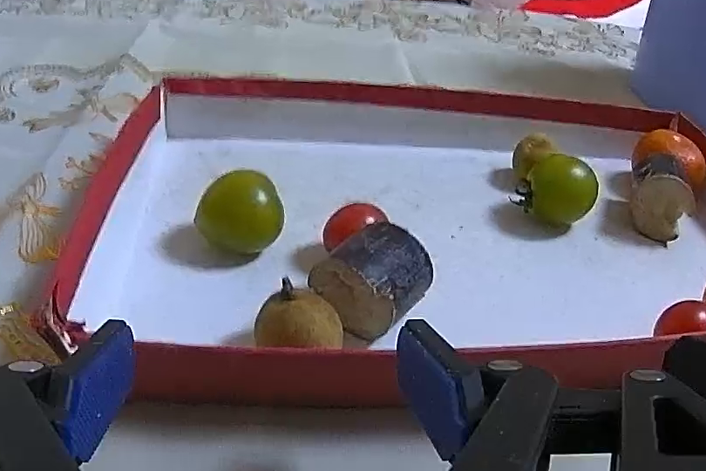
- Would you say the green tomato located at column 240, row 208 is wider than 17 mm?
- Yes
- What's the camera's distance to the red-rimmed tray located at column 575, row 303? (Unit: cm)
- In this image, the depth of the red-rimmed tray located at column 575, row 303 is roughly 24.7 cm.
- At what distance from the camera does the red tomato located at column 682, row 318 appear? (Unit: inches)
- The distance between the lens and the red tomato located at column 682, row 318 is 8.0 in.
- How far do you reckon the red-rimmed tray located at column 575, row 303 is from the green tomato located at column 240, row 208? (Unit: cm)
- From the red-rimmed tray located at column 575, row 303 to the green tomato located at column 240, row 208 it is 14.5 cm.
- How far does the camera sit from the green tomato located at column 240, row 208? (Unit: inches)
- Looking through the camera, the green tomato located at column 240, row 208 is about 10.1 in away.
